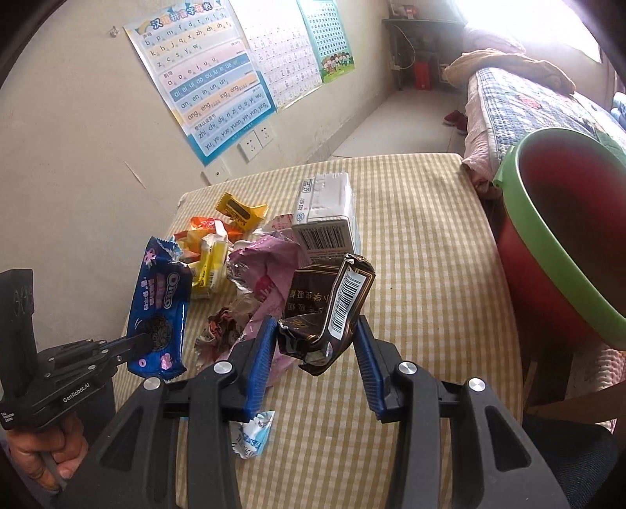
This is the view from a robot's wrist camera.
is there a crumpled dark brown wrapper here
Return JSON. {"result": true}
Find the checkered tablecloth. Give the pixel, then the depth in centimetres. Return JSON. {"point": [423, 243], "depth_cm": 24.8}
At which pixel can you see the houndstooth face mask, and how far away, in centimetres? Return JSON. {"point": null, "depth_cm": null}
